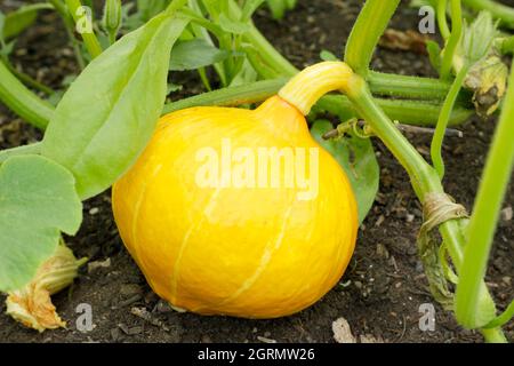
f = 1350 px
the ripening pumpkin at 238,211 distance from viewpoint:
83 cm.
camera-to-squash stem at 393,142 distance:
88 cm.
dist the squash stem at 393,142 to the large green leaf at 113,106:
18 cm.
